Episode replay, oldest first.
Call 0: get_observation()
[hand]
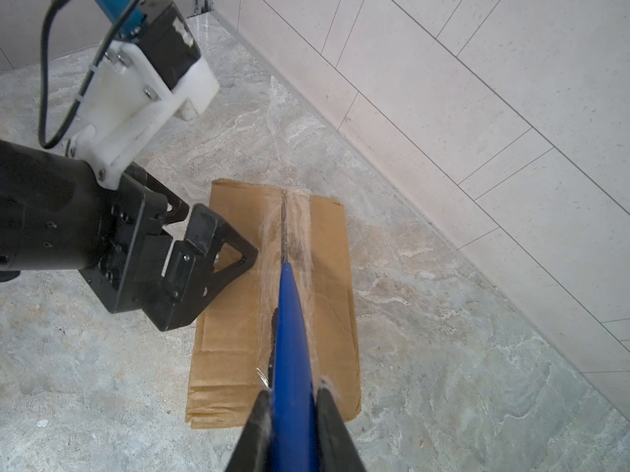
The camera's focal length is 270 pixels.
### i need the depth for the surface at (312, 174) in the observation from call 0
The surface at (312, 174) in the observation from call 0 sits about 48.8 centimeters away.

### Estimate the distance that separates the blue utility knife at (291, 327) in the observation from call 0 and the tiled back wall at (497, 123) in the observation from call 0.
Roughly 45.2 centimeters.

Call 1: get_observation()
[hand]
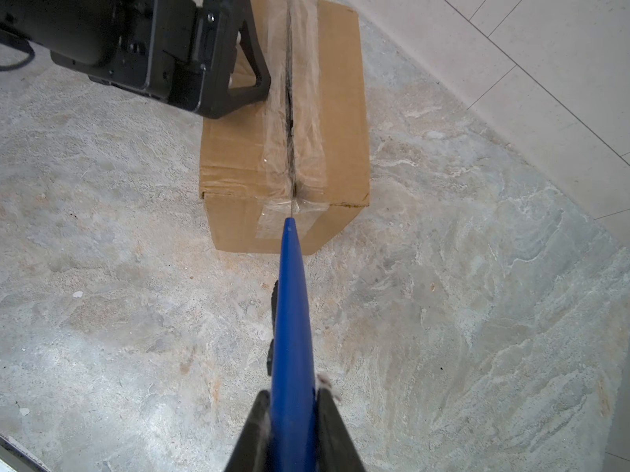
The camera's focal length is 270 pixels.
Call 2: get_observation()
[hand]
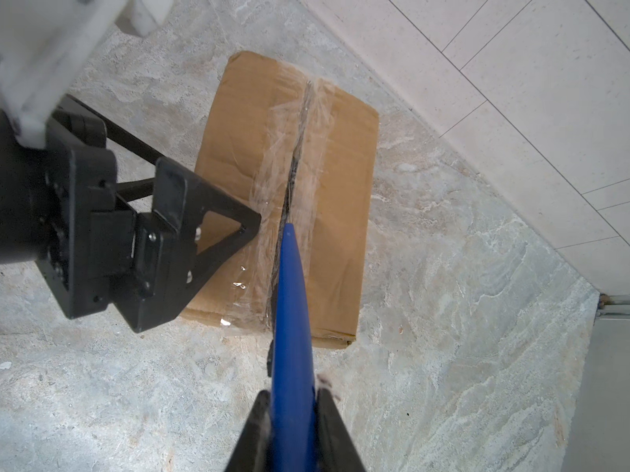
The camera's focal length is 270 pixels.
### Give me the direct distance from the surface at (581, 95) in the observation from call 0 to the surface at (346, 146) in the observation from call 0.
I'd say 31.4 centimeters.

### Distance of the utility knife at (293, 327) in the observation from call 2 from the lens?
Close to 9.3 centimeters.

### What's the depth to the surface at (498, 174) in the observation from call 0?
Depth: 45.6 centimeters.

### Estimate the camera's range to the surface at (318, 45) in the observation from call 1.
The depth is 22.9 centimeters.

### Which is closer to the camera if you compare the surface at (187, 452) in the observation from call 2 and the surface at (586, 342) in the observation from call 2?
The surface at (187, 452) in the observation from call 2, it seems.

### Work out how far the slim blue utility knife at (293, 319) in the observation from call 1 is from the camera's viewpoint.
Its depth is about 9.6 centimeters.

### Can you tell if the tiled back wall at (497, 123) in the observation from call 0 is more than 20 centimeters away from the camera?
yes

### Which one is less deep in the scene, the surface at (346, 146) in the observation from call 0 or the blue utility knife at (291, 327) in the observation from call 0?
The blue utility knife at (291, 327) in the observation from call 0 sits closer.

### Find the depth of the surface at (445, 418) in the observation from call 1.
35.0 centimeters, roughly.

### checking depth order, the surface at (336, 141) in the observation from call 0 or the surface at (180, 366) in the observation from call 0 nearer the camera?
Closer: the surface at (180, 366) in the observation from call 0

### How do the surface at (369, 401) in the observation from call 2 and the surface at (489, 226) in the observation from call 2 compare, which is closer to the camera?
Closer: the surface at (369, 401) in the observation from call 2

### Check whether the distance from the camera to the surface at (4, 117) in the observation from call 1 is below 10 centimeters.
no

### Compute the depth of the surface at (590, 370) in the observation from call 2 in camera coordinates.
The surface at (590, 370) in the observation from call 2 sits about 51.4 centimeters away.

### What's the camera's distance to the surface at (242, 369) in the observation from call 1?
It's roughly 29.0 centimeters from the lens.

